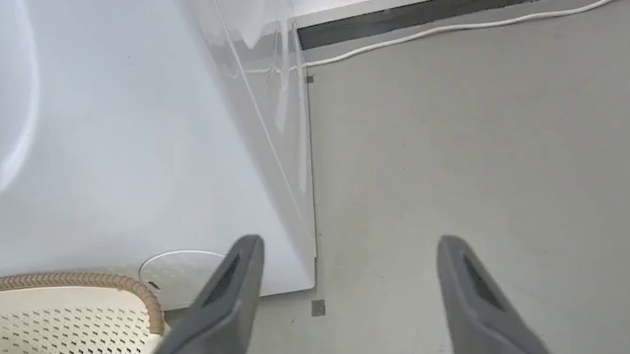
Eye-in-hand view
**Say the depth of the spot at (x=347, y=188). Report lengths in millimetres. Roughly is fine. Return JSON.**
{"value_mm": 618}

**The spot at (x=165, y=161) nearer to the lens than the spot at (x=343, y=146)? Return JSON.**
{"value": true}

**Estimate, in the real 3D scene, the distance from the spot at (x=343, y=146) to the spot at (x=165, y=161). Report lengths in millimetres. Roughly is fine. Return JSON.**
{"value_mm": 385}

**Would you say the spot at (x=324, y=53) or the spot at (x=88, y=67) is farther from the camera? Return JSON.**
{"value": "spot at (x=324, y=53)"}

**Depth check: which is nearer the camera, the spot at (x=99, y=325) or the spot at (x=54, y=180)? Return JSON.**
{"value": "spot at (x=54, y=180)"}

**Determine the distance from the spot at (x=54, y=180) to the spot at (x=99, y=325). Report lengths in millimetres. Roughly is fine. Return JSON.**
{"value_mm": 203}

**Based on this photo, what's the distance between the spot at (x=324, y=53) and the spot at (x=347, y=188) in millimetres? Roughly is fine. Return JSON.**
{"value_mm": 355}

